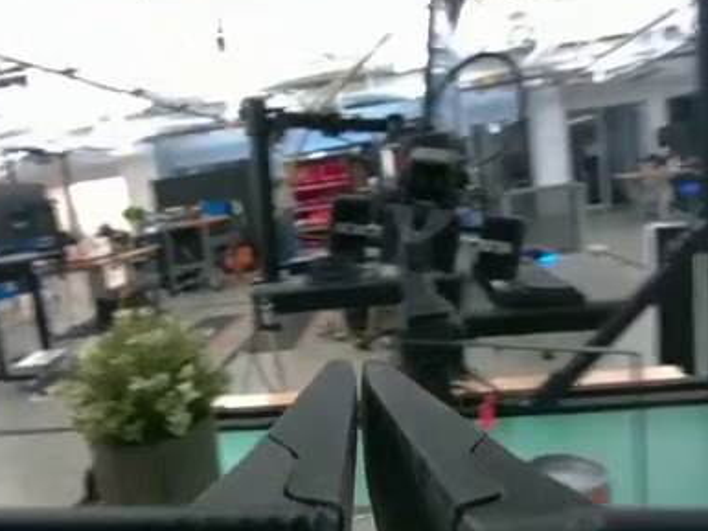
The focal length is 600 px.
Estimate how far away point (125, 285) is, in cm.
489.2
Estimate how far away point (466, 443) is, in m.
0.072
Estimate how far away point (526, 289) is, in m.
1.128
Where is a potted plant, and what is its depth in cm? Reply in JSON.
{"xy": [144, 384], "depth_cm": 56.2}
